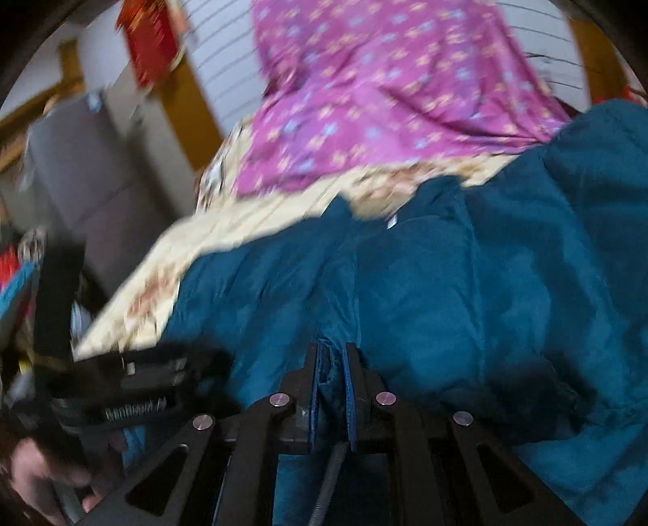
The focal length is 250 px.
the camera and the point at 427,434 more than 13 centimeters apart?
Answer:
no
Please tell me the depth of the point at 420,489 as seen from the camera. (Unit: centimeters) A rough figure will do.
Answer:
4 centimeters
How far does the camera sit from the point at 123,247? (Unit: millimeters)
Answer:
1028 millimeters
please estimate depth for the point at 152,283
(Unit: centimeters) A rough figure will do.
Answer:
43 centimeters
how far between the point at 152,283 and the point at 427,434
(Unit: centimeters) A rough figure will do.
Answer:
54 centimeters
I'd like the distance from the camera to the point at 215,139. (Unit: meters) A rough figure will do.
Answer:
1.05 meters
